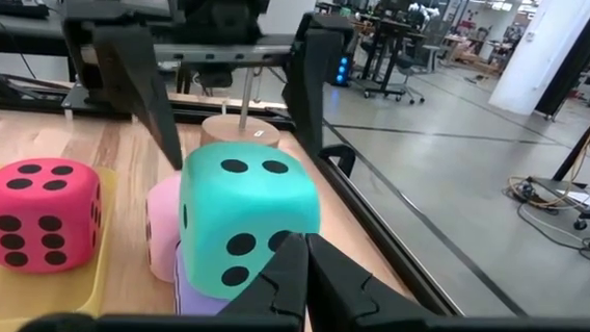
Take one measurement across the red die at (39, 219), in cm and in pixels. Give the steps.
Physical size ≈ 10.2 cm
Edges: (39, 158), (39, 273)
Size in pixels = 273 − 158 = 115 px
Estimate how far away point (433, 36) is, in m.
4.815
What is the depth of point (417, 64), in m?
4.929
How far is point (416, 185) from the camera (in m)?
2.550
